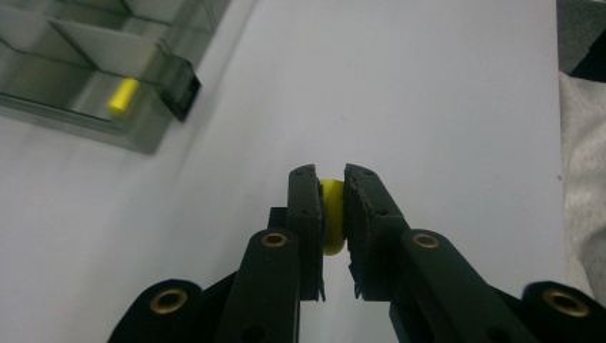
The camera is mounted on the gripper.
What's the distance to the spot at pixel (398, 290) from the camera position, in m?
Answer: It's roughly 0.070 m from the lens.
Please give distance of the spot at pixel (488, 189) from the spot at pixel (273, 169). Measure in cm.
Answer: It comes to 12.4 cm.
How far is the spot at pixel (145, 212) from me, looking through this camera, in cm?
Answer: About 17.2 cm.
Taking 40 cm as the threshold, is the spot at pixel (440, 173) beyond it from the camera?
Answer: nope
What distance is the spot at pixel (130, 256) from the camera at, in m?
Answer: Its depth is about 0.164 m.
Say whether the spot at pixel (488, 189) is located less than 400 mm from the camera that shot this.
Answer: yep
